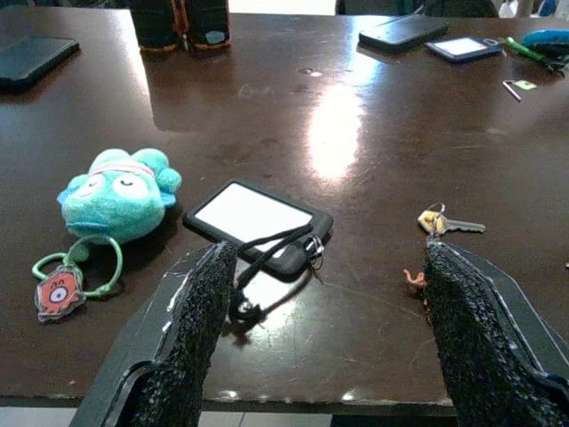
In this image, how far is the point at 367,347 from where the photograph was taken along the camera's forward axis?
0.210 meters

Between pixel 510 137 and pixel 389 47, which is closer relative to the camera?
pixel 510 137

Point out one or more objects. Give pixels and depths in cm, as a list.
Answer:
- teal plush keychain [115,191]: 24.4 cm
- black card holder [259,222]: 27.8 cm

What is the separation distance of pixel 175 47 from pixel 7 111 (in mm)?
253

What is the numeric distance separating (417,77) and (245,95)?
0.785 feet

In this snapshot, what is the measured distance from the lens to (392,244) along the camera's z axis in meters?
0.270

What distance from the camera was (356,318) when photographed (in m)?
0.224

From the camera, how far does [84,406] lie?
2.37 inches

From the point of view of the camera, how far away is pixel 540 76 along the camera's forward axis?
1.645 feet

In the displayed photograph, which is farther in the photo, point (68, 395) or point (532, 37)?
point (532, 37)

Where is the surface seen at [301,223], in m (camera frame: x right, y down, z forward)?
(0.010, 0.011, 0.276)

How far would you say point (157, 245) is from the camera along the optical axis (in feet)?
0.871

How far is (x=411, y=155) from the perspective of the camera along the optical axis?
35.8 cm

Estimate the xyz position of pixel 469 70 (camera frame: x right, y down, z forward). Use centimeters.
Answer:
(26.1, -19.9, 51.8)

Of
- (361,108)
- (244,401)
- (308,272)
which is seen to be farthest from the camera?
(361,108)

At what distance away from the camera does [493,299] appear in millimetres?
78

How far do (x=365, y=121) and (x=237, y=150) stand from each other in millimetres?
150

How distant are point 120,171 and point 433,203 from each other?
24.8cm
